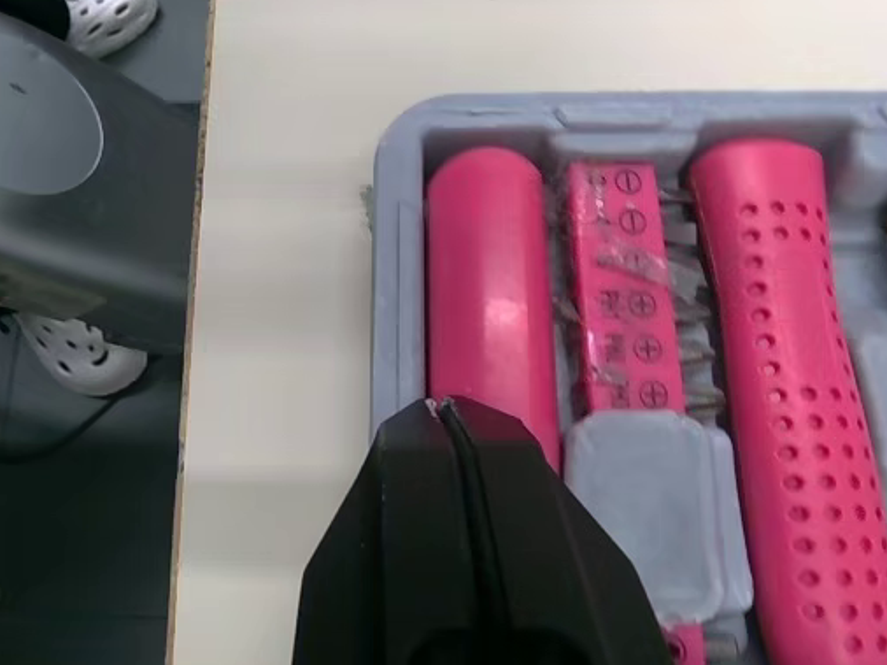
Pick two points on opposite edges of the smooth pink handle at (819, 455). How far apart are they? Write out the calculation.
Physical size ≈ 2.0 cm
Edge pixels: (740, 468), (870, 448)
Size in the image = √((870 - 740)² + (468 - 448)²) = 132 px
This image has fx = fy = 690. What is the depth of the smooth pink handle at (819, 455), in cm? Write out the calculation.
Depth = focal length × physical size / size in the image = 690 × 2.0 / 132 = 10.5 cm
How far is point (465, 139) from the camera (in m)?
0.125
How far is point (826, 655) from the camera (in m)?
0.099
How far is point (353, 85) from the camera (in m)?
0.143
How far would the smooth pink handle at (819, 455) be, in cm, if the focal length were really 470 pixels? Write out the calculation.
Depth = focal length × physical size / size in the image = 470 × 2.0 / 132 = 7.1 cm
